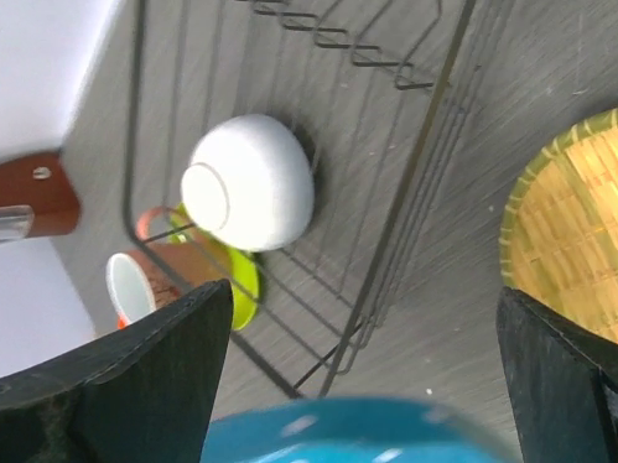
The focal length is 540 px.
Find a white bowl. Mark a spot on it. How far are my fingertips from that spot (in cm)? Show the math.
Where the fingertips would meet: at (359, 297), depth ~ 14.9 cm
White bowl: at (245, 178), depth ~ 40.6 cm
Ahead = object depth - fingertip depth = 40.6 - 14.9 = 25.7 cm
Right of the fingertips ~ -9.2 cm
Down from the fingertips ~ -6.1 cm
Distance = sqrt(ahead**2 + right**2 + down**2) = sqrt(25.7**2 + (-9.2)**2 + (-6.1)**2) = 28.0 cm
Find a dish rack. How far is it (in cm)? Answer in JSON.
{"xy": [339, 30], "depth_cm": 40.9}
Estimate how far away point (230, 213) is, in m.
0.416
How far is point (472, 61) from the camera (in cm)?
35.1
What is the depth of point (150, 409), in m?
0.097
